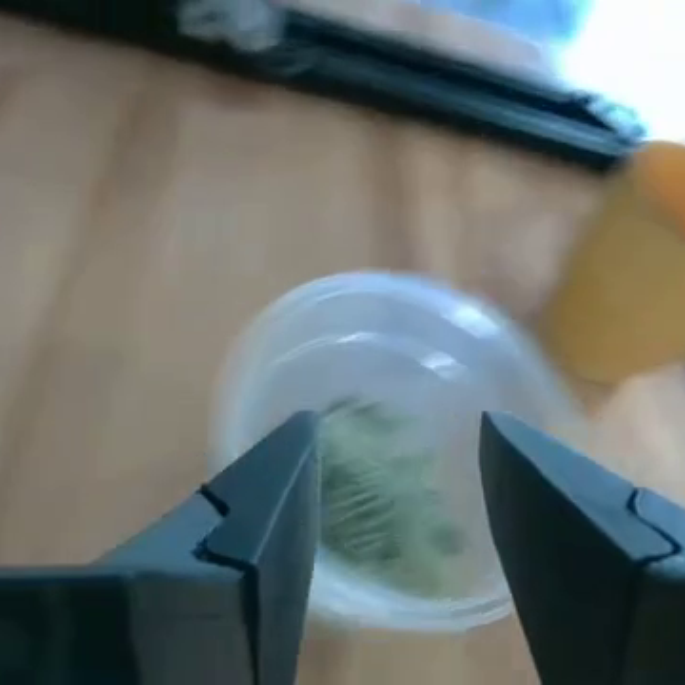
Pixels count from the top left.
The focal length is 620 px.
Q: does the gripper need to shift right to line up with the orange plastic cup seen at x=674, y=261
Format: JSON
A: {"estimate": true}
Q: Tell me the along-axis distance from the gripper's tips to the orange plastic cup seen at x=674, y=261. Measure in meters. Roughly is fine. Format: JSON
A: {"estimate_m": 0.15}
